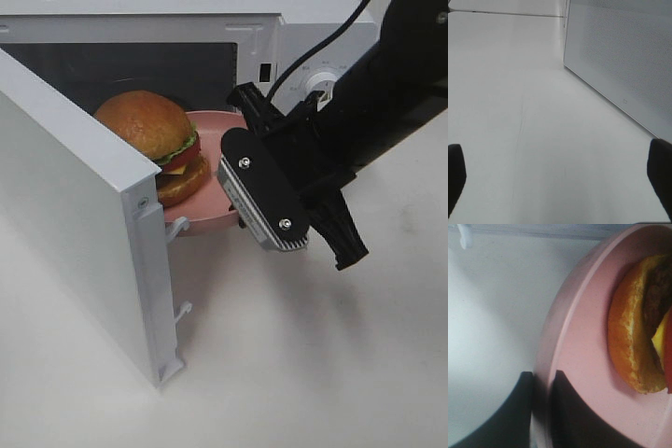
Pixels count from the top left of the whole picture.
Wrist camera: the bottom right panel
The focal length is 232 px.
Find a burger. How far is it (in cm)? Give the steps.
Pixel: (633, 341)
Edge pixels: (648, 256), (648, 392)
Apparent size = 392 - 256 = 136 px
True size: about 9.5 cm
Depth = focal length * true size / apparent size = 232 * 9.5 / 136 = 16.2 cm
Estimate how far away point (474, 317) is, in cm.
23.2
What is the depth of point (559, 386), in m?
0.10
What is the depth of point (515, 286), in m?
0.25
